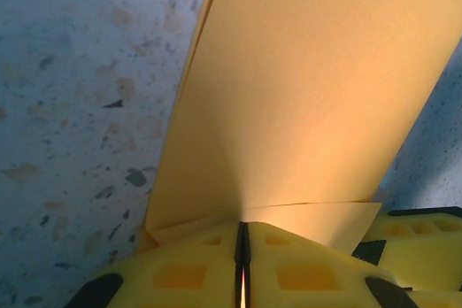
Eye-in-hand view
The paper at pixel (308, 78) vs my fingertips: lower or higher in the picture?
higher
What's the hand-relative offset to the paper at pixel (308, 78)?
0.02 m to the right, 0.04 m up, 0.01 m forward
